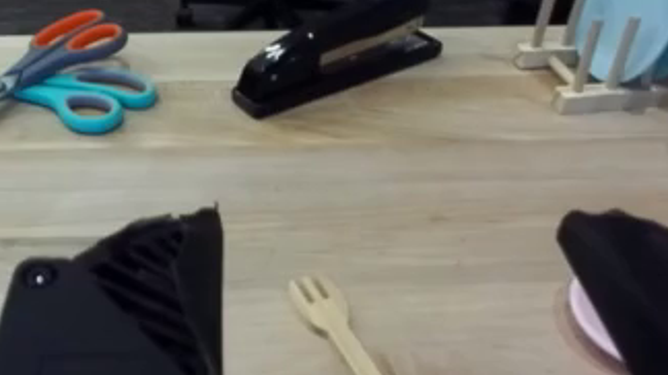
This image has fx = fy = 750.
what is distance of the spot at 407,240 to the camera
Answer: 44.9 cm or so.
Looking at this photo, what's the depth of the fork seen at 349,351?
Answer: Approximately 37.7 cm.
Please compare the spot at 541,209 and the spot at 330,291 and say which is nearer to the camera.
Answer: The spot at 330,291 is nearer.
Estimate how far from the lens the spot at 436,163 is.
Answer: Estimated at 51.2 cm.
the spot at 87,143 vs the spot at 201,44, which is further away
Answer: My answer is the spot at 201,44.
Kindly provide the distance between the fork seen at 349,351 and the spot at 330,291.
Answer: Around 4.1 cm, point to point.
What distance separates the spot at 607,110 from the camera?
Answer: About 57.9 cm.
